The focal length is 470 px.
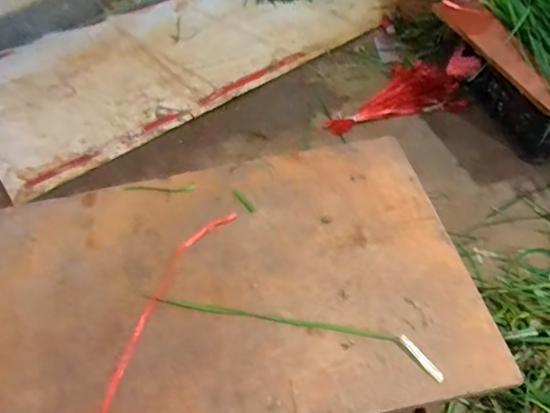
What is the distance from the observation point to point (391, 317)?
0.517 meters

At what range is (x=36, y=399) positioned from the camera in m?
0.495

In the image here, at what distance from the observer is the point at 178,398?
0.472m

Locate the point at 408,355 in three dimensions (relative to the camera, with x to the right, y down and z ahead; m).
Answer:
(0.139, 0.155, 0.478)

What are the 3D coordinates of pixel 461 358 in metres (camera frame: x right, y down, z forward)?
(0.193, 0.157, 0.475)

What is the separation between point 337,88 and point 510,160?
591 mm

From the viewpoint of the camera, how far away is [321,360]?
1.606ft

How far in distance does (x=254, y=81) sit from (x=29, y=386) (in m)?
1.248

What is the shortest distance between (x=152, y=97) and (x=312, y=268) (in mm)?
1267

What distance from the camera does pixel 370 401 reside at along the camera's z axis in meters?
0.451

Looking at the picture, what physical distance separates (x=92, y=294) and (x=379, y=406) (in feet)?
1.203

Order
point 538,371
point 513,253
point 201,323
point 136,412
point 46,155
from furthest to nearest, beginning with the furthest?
point 46,155 > point 513,253 > point 538,371 > point 201,323 > point 136,412

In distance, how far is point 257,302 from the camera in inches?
21.36

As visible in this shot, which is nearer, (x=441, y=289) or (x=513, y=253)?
(x=441, y=289)

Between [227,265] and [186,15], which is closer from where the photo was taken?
[227,265]

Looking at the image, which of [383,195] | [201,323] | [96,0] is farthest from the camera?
[96,0]

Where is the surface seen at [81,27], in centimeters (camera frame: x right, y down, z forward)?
(-84.5, -77.9, 210.8)

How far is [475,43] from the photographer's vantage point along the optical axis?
41.91 inches

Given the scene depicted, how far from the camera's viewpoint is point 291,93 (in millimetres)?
1503

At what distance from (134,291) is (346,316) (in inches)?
10.21

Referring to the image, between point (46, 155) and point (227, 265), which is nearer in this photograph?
point (227, 265)

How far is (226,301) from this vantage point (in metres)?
0.548

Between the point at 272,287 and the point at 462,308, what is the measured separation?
21.5 centimetres
